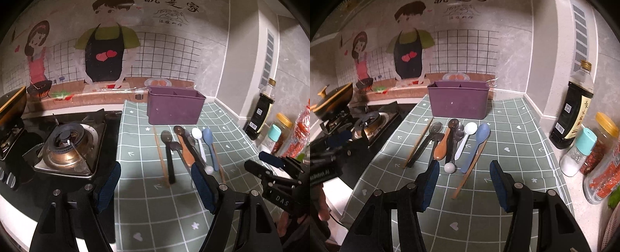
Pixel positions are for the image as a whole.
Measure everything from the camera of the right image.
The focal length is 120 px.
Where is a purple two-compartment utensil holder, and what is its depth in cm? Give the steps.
Position in the image: (458, 100)
Edges: (429, 97), (487, 100)
Size in pixels = √((487 - 429)² + (100 - 97)²) = 58 px
True size ≈ 18.0 cm
Distance from the camera = focal length × true size / size in pixels = 120 × 18.0 / 58 = 37.2 cm
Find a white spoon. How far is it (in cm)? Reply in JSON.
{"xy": [471, 128], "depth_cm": 32.9}
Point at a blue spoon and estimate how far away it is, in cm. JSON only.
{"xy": [476, 145], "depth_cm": 29.2}
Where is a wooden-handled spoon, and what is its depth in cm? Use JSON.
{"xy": [441, 149], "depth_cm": 27.6}
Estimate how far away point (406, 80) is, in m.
0.504
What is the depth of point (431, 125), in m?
0.361
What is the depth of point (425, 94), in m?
0.528
